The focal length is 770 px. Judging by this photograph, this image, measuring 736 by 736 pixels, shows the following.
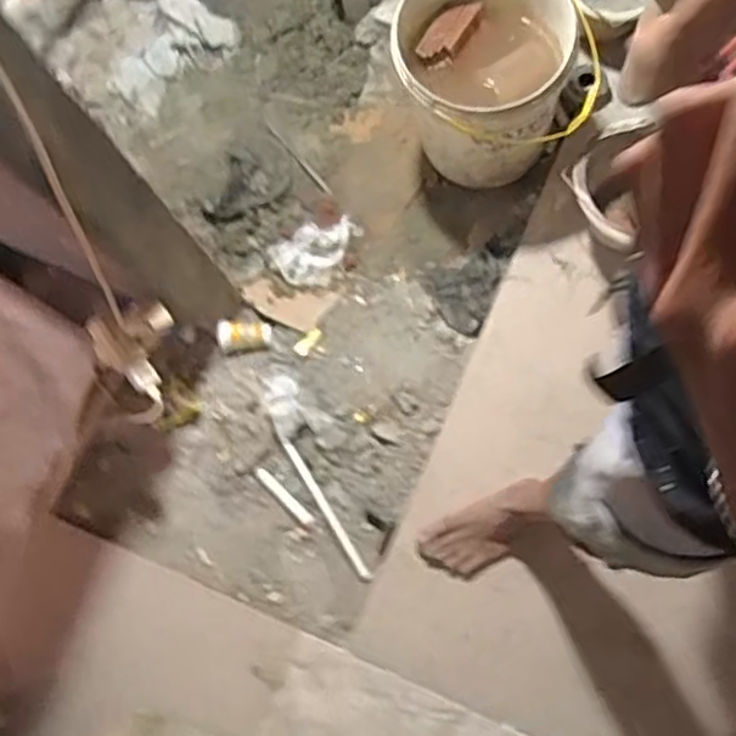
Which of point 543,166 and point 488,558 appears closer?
point 488,558

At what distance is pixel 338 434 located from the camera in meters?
1.49

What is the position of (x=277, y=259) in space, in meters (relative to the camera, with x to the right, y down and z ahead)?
(-0.183, -0.224, 1.607)

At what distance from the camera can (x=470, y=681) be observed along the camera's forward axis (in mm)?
1356

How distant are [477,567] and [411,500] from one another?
0.546ft

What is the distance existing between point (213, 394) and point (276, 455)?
178 mm

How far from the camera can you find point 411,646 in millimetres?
1367

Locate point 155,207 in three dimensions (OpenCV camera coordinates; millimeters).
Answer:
(-290, -222, 1084)

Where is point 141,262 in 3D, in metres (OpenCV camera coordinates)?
(-0.331, -0.157, 1.166)

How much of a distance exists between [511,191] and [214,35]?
0.80 m

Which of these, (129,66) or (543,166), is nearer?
(543,166)

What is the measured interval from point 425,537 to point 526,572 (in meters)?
0.20

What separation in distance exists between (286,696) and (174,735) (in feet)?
0.62

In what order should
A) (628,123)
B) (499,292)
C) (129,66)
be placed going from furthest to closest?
(129,66)
(499,292)
(628,123)

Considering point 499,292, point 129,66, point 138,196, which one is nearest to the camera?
point 138,196

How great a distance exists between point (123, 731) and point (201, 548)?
1.039 feet

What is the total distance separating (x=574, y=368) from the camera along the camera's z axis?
144.8 cm

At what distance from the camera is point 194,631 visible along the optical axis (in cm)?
143.6

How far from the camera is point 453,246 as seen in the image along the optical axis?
61.74 inches

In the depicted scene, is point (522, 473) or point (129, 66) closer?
point (522, 473)

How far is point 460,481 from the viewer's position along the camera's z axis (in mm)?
1427

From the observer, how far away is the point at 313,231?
1.61m

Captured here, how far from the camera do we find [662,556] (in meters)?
0.70
